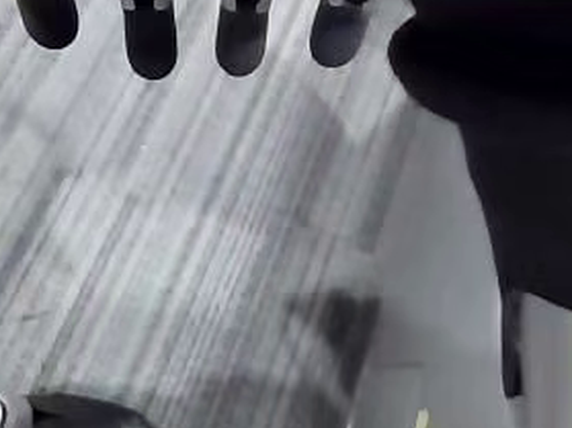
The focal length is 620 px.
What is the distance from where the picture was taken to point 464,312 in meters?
0.523

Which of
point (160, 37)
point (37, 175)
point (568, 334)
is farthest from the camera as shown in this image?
point (37, 175)

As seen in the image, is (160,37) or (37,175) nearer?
(160,37)

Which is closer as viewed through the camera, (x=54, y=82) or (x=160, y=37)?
(x=160, y=37)

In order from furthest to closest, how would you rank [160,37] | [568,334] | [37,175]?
[37,175] > [160,37] > [568,334]

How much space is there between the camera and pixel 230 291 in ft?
1.893

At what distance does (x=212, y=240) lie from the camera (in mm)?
581

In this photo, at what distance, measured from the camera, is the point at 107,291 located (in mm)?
552

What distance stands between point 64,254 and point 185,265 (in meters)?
0.106

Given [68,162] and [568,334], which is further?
[68,162]

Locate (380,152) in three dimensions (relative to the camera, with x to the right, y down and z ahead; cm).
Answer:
(9.6, -6.4, 63.4)

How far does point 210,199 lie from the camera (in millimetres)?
587

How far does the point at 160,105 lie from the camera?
0.592m

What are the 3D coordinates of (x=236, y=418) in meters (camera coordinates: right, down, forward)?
(-0.043, 0.175, 0.559)

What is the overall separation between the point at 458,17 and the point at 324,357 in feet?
1.773

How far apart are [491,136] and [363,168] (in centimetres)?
56.1

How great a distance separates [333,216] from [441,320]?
138mm

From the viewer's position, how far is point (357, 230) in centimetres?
61.3

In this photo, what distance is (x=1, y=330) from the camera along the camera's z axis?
52.5 cm

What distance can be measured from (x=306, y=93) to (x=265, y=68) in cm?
4.9

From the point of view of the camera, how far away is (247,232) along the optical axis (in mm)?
590

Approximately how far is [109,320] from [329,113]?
0.951 ft

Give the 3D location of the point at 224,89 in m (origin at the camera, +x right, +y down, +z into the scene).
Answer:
(-0.062, -0.126, 0.610)
